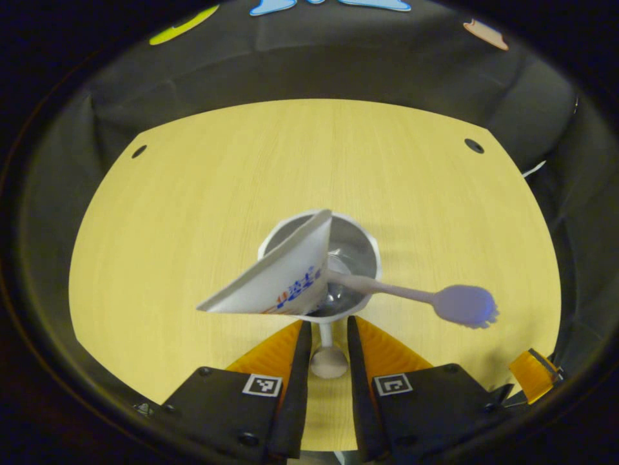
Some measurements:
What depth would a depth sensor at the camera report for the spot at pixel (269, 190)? 0.299 m
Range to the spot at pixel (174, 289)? 0.242 m
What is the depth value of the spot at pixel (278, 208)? 0.281 m
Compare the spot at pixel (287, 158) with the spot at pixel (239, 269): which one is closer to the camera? The spot at pixel (239, 269)
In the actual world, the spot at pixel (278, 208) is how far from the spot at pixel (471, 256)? 0.287 m
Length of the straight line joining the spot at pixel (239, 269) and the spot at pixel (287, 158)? 0.217 m
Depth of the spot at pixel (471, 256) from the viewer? 0.225 m
